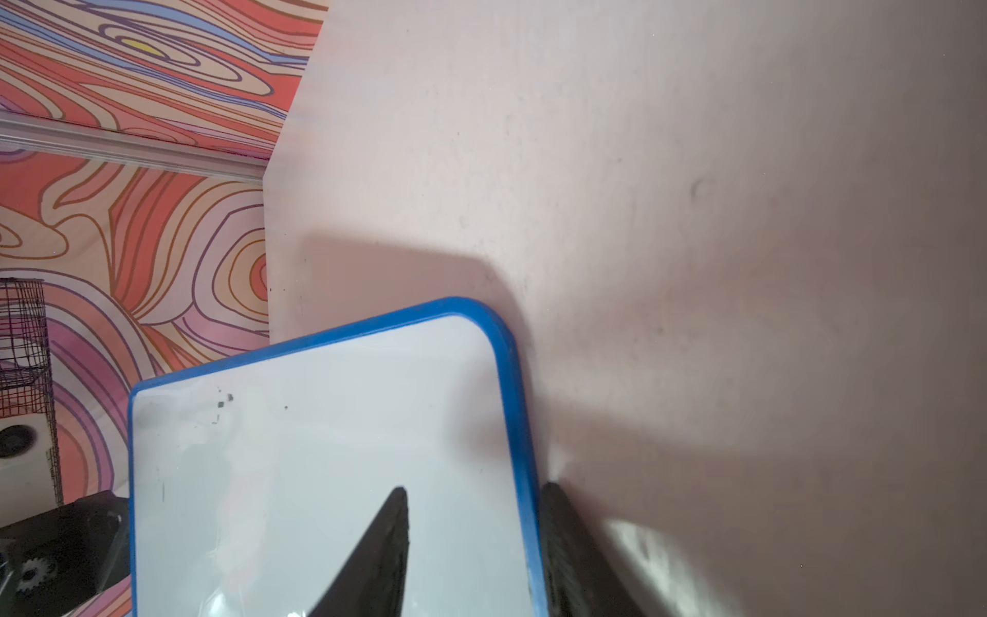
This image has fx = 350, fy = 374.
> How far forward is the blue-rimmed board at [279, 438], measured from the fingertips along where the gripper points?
0.086 m.
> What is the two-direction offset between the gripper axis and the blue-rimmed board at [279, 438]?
Left by 0.117 m / down by 0.066 m.
